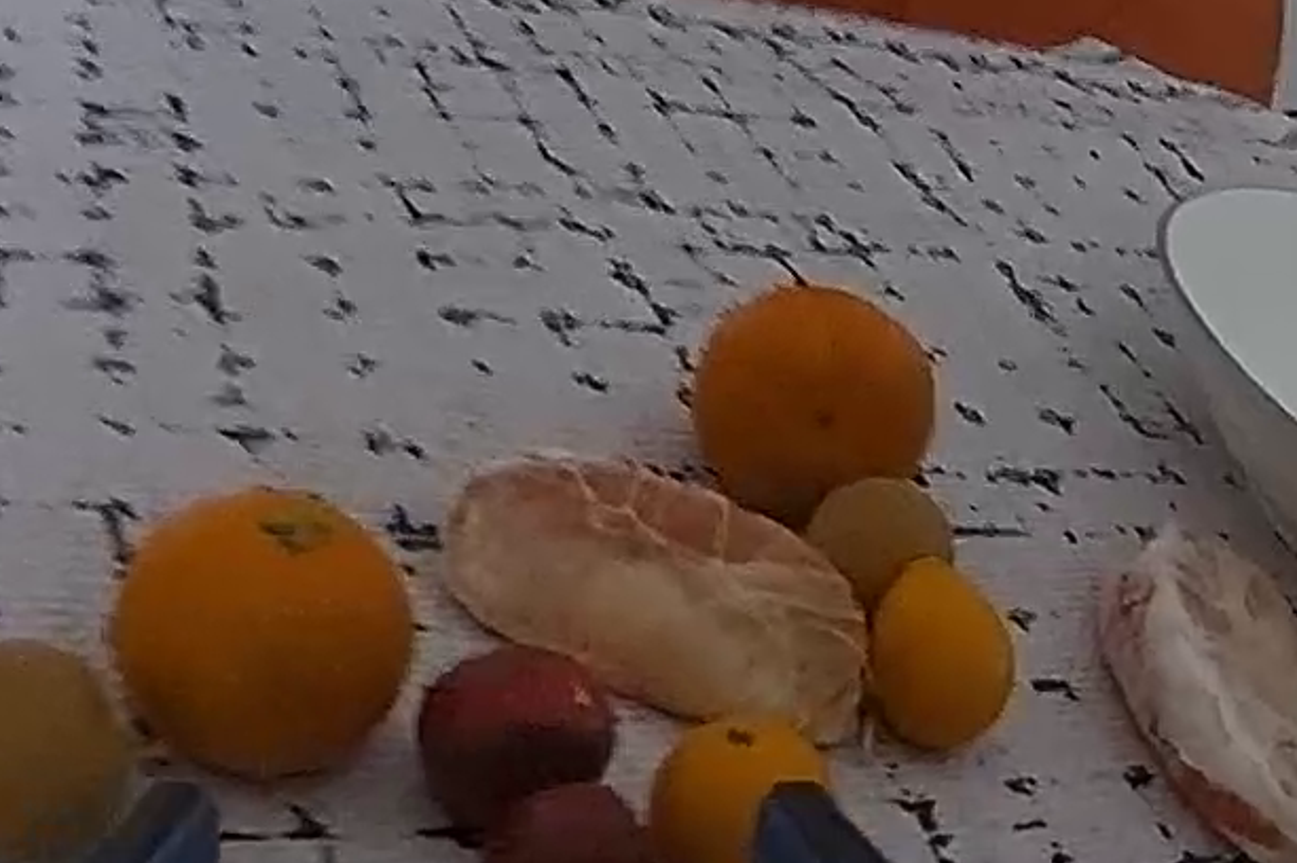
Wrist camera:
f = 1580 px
Q: If a zoomed-in crop is centered on the round orange fruit at column 257, row 620 and I want it on the dull yellow-green round fruit at column 22, row 745 instead, which way do I slide the crop, left or right?
A: left
Q: Starting from the centre of the picture, which direction leads away from the dull yellow-green round fruit at column 22, row 745, left or right?
A: right
